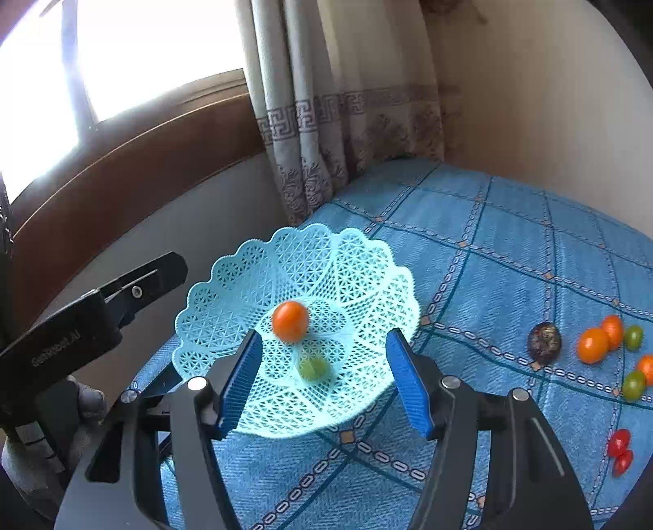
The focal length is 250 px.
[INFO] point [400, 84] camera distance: 46.4 cm.
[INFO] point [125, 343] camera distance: 29.6 cm.
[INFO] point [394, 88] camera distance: 46.7 cm.
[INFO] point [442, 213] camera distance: 33.7 cm.
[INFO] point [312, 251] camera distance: 27.8 cm.
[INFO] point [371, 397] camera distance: 13.6 cm.
